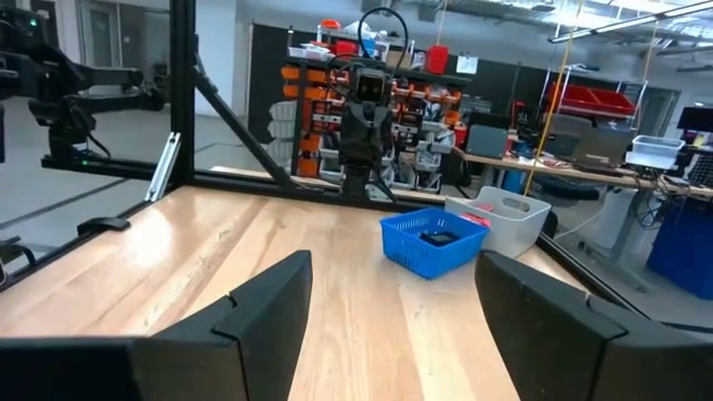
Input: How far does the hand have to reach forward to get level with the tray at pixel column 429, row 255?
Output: The axial distance from the jaws to the tray at pixel column 429, row 255 is 13.3 inches.
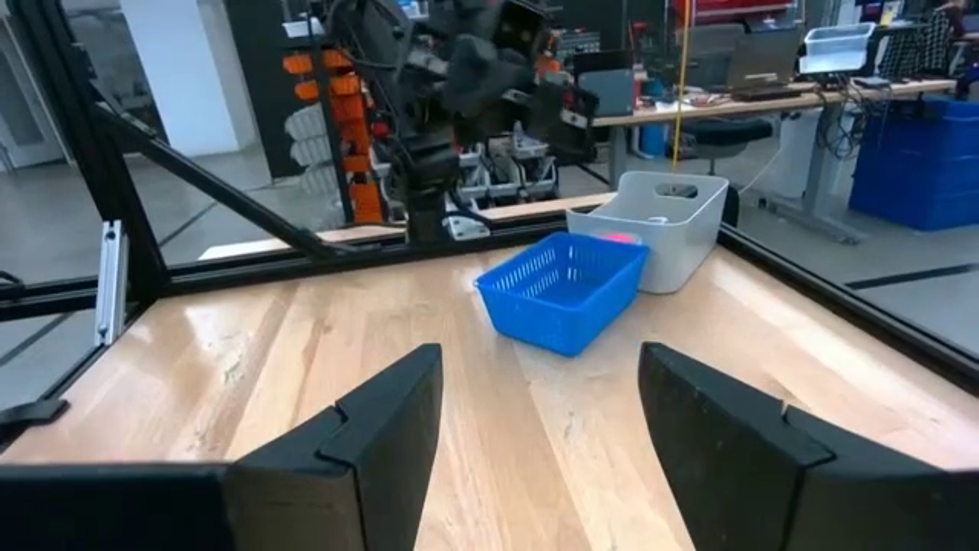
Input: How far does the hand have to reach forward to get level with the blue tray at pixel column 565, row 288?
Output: The axial distance from the jaws to the blue tray is 16.2 inches.
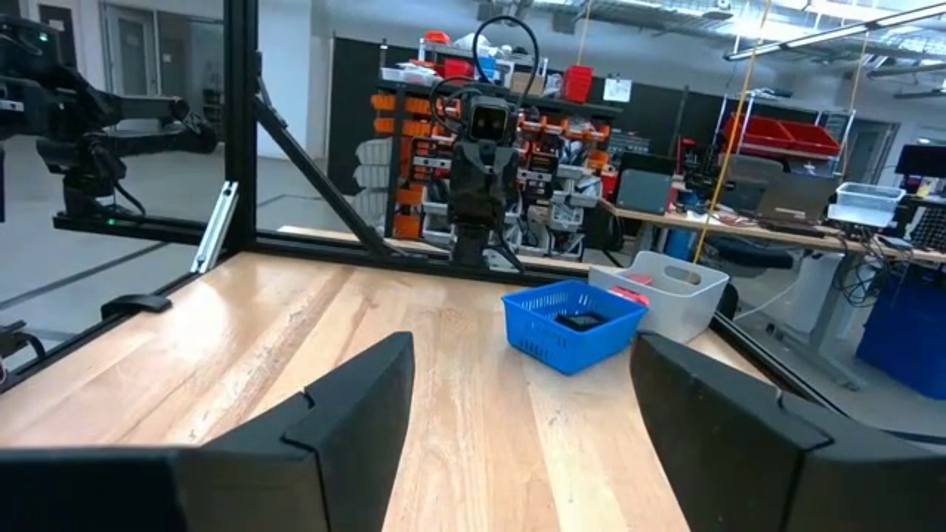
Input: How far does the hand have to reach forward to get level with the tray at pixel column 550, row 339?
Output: The axial distance from the jaws to the tray at pixel column 550, row 339 is 13.8 inches.
